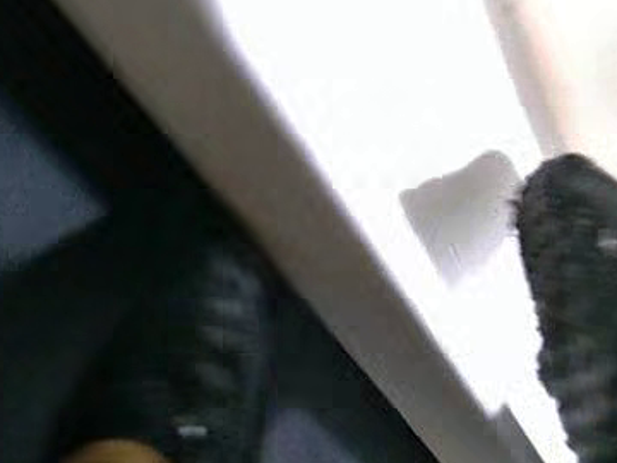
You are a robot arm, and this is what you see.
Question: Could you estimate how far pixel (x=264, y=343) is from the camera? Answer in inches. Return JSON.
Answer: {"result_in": 3.1}

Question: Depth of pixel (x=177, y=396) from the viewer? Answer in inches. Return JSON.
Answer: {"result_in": 2.6}

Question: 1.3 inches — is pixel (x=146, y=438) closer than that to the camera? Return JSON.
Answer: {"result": false}

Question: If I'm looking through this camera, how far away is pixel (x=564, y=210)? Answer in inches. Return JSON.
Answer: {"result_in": 3.2}

